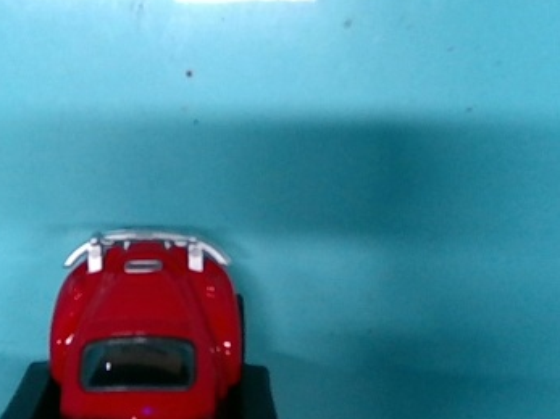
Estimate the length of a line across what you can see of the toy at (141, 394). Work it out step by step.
Actual span ≈ 3.4 cm
Edges: (62, 394), (226, 394)
Span in pixels = 226 − 62 = 164 px
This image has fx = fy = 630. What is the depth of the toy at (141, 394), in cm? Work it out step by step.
Distance = focal length × actual span / span in pixels = 630 × 3.4 / 164 = 13.1 cm
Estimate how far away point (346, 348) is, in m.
0.167
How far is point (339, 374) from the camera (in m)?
0.169
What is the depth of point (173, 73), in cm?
15.8
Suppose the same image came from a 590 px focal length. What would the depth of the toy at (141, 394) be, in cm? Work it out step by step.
Distance = focal length × actual span / span in pixels = 590 × 3.4 / 164 = 12.2 cm
